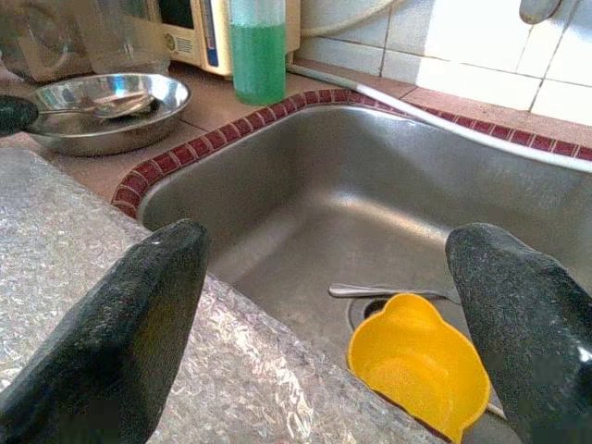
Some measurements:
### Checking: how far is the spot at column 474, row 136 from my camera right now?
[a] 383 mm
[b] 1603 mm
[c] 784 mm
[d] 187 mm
[a] 383 mm

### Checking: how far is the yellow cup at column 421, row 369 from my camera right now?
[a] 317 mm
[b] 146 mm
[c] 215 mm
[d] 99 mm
[a] 317 mm

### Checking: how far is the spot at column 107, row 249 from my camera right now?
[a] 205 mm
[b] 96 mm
[a] 205 mm

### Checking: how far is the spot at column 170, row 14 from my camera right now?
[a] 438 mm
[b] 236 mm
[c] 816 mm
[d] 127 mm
[a] 438 mm

